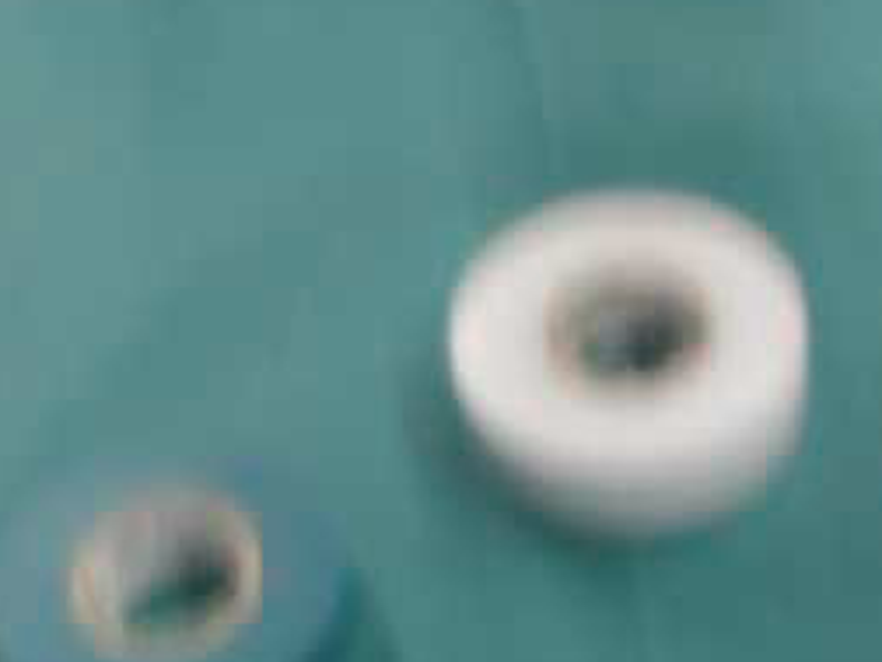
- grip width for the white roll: 7.4 cm
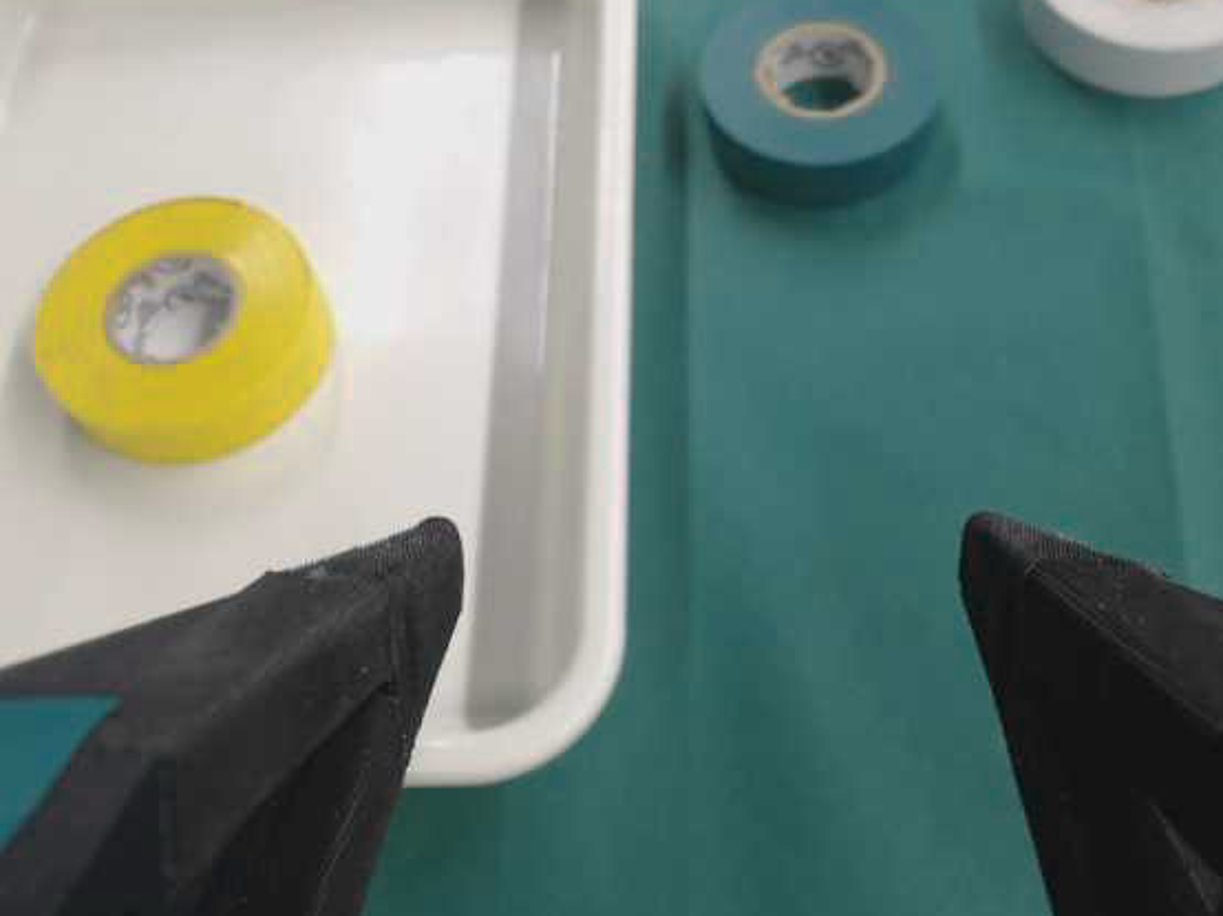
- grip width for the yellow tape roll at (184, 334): 7.3 cm
